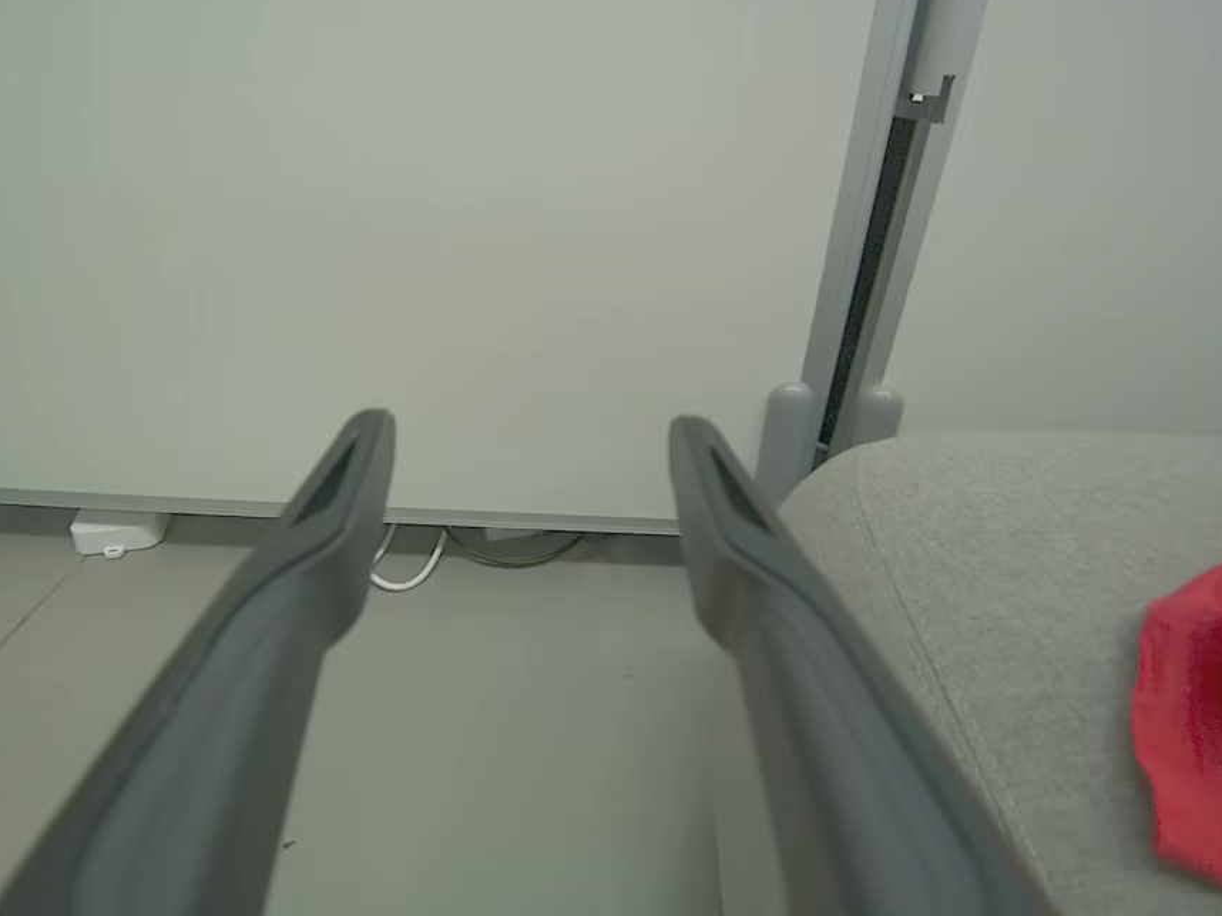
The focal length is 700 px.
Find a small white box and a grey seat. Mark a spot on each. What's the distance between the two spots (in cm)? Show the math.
Small white box: at (108, 533), depth ≈ 77.1 cm
Grey seat: at (1001, 540), depth ≈ 27.7 cm
Difference in the image plane ≈ 67.3 cm
Depth difference = 77.1 - 27.7 = 49.4 cm
Total distance = sqrt(difference in the image plane^2 + depth difference^2) = sqrt(67.3^2 + 49.4^2) = 83.5 cm
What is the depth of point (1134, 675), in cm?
21.1
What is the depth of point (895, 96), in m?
0.516
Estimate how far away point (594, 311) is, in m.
0.611
